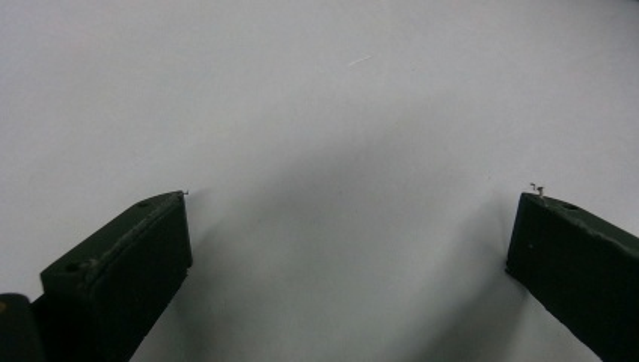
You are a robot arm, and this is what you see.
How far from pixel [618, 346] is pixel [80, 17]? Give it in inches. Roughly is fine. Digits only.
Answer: 9
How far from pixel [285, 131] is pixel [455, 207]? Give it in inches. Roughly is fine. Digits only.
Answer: 3
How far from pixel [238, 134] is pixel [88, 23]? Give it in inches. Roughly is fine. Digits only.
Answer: 4
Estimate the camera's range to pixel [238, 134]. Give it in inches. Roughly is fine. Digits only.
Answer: 5
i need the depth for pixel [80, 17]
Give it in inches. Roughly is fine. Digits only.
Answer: 6
